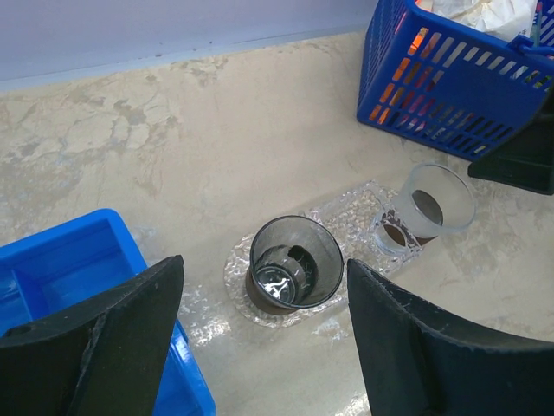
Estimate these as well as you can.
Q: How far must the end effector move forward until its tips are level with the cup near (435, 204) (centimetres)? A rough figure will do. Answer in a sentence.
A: In the gripper's forward direction, the gap from the tips to the cup near (435, 204) measures 20 cm.
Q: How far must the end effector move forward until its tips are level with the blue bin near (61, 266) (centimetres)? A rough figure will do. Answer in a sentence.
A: In the gripper's forward direction, the gap from the tips to the blue bin near (61, 266) measures 9 cm.
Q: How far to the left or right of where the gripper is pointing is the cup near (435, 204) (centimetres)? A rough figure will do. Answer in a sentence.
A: For the fingers to line up with the cup near (435, 204), the hand should shift 20 cm to the right.
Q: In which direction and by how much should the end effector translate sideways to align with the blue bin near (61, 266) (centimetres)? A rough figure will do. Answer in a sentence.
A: Seen from the wrist camera, the blue bin near (61, 266) is offset from the fingertips by 20 cm to the left.
